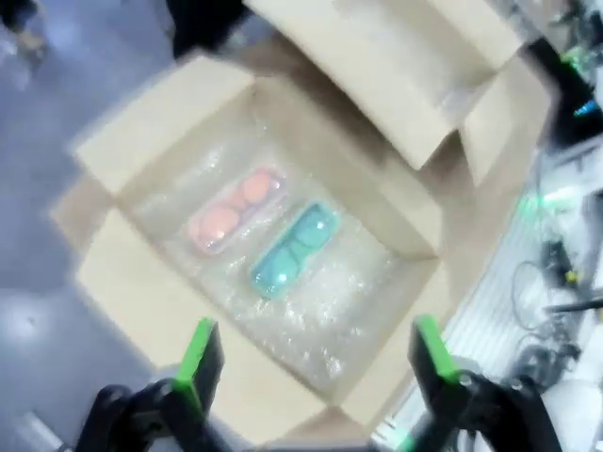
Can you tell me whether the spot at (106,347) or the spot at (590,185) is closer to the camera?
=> the spot at (590,185)
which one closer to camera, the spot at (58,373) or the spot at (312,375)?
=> the spot at (312,375)
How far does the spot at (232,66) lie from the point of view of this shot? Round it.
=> 18 inches
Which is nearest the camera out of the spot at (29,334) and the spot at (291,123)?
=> the spot at (291,123)
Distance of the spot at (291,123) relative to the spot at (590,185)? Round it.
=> 36 inches
